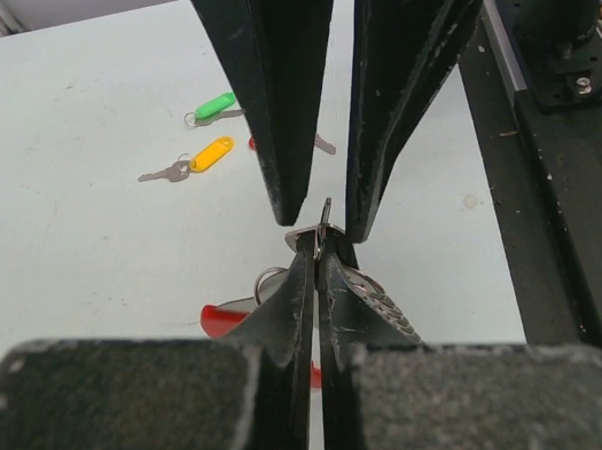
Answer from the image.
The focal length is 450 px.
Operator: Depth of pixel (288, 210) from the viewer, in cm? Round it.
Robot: 14
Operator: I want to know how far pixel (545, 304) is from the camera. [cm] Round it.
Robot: 28
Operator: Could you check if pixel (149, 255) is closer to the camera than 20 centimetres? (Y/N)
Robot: N
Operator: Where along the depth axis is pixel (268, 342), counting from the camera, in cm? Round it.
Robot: 8
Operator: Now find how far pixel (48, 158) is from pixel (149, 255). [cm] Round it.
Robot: 21
